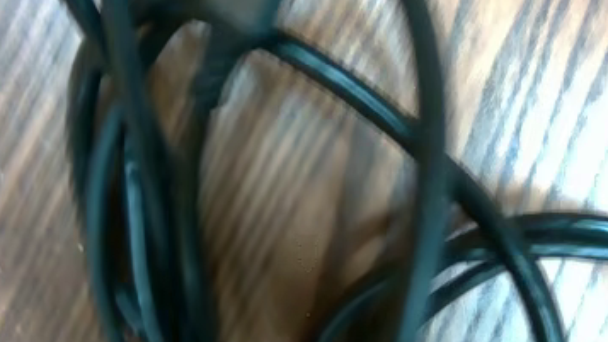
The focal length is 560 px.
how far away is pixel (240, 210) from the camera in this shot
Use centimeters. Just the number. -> 12.3
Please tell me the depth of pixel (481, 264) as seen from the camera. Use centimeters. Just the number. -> 12.0
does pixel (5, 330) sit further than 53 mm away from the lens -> yes
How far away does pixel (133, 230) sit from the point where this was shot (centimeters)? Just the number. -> 11.4
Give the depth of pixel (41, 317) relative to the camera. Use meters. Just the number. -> 0.127
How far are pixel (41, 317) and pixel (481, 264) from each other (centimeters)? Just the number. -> 9.7
